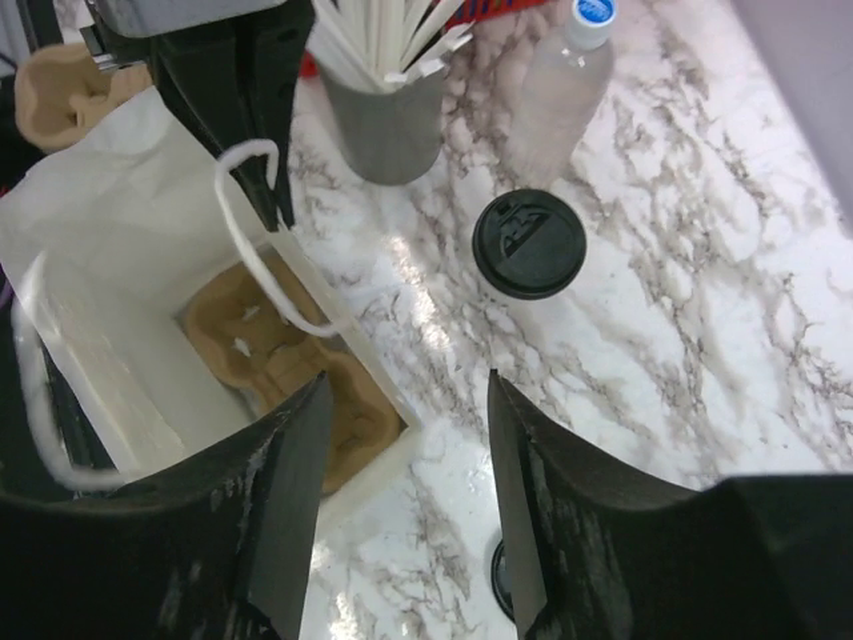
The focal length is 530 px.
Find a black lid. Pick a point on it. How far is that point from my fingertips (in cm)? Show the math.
Where the fingertips would meet: pixel (408, 392), depth ~ 14.9 cm
Black lid: pixel (528, 243), depth ~ 40.7 cm
Forward = object depth - fingertip depth = 40.7 - 14.9 = 25.8 cm
Right of the fingertips ~ 8.2 cm
Down from the fingertips ~ -8.1 cm
Distance = sqrt(forward**2 + right**2 + down**2) = sqrt(25.8**2 + 8.2**2 + (-8.1)**2) = 28.3 cm
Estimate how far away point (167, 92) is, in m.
0.217
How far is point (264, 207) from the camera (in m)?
0.251
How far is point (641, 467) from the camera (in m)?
0.490
